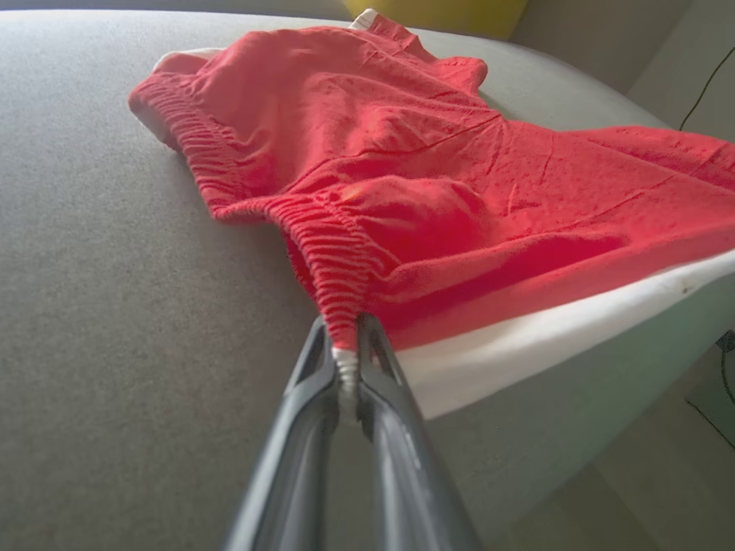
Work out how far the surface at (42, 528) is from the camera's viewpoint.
Depth: 105 mm.
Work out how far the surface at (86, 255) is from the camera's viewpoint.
Depth: 149 mm.
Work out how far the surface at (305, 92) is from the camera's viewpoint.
Depth: 229 mm.
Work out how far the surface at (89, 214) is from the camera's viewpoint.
Depth: 161 mm.
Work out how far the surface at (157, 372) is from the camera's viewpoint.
Depth: 136 mm.
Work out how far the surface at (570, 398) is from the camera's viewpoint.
Depth: 202 mm.
